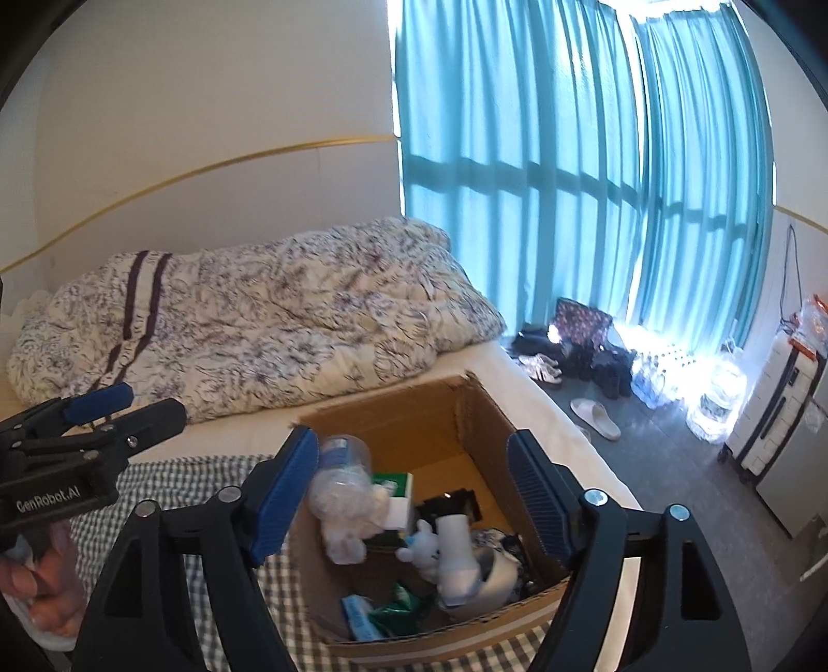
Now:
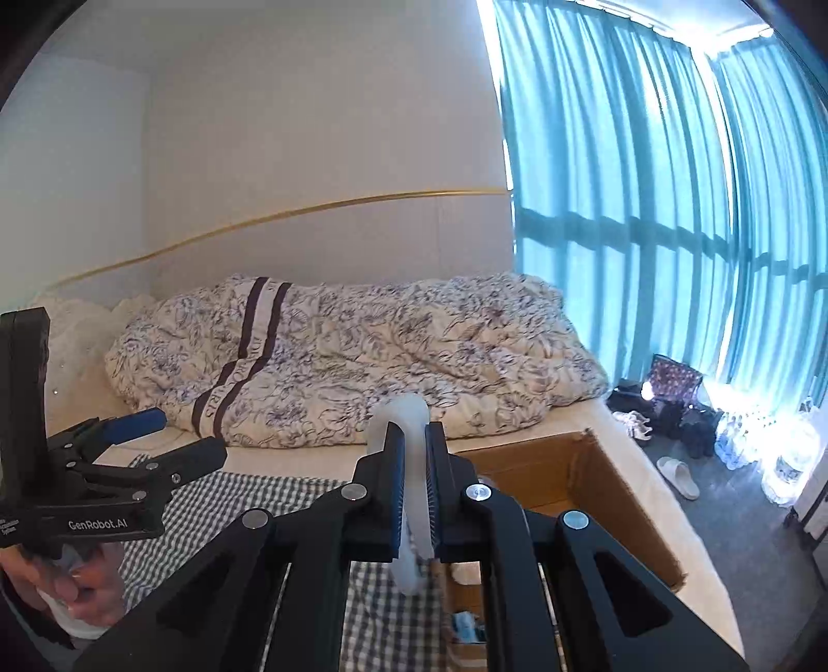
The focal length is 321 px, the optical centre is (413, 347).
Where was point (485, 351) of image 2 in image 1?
[362, 299]
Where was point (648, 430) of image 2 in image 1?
[558, 373]
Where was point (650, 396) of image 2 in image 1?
[557, 339]
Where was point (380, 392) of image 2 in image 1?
[254, 354]
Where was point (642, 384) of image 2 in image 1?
[547, 327]
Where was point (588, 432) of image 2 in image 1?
[469, 375]
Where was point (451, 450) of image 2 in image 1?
hidden
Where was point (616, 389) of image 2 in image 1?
[520, 333]
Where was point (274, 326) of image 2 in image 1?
[156, 301]
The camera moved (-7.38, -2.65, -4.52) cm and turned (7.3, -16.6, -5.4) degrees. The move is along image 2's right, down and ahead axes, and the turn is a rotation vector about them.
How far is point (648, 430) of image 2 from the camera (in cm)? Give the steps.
In image 1: (558, 373)
Lens distortion: too large to triangulate
Depth ≈ 124.7 cm
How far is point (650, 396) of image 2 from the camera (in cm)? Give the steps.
In image 1: (557, 339)
Lens distortion: too large to triangulate
Depth ≈ 146.4 cm
